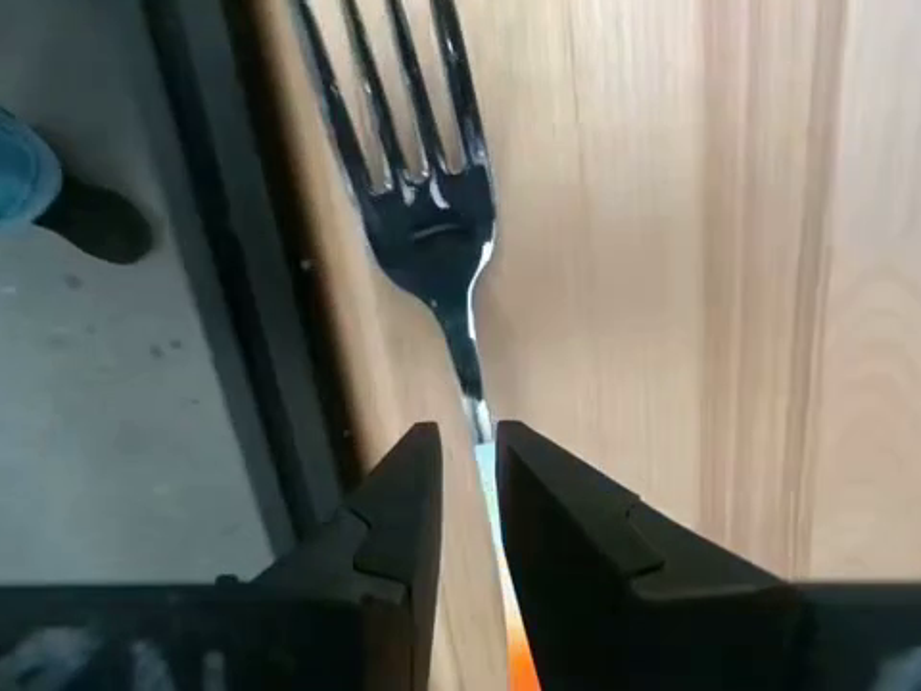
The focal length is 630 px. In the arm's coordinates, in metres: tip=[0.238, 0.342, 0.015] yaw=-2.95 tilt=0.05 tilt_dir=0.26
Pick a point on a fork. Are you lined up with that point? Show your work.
Fork: pixel (428, 208)
Going straight down, the gripper lands at: (468, 387)
Offset right in the picture ~ -0.009 m
Offset up in the picture ~ 0.037 m
Picture right, in the arm's axes = (cos(yaw), sin(yaw)) = (cos(-2.95), sin(-2.95)) = (-0.982, -0.190)
Picture up, in the arm's axes = (-sin(yaw), cos(yaw)) = (0.190, -0.982)
Move = offset right * picture right + offset up * picture up = -0.009 * (-0.982, -0.190) + 0.037 * (0.190, -0.982) = (0.016, -0.035) m
New position = tip + move = (0.238, 0.342) + (0.016, -0.035) = (0.254, 0.307) m
Length of the move = sqrt(0.016**2 + (-0.035)**2) = 0.038 m
Lined up (within 0.02 m)? 0.038 >= 0.02, so no
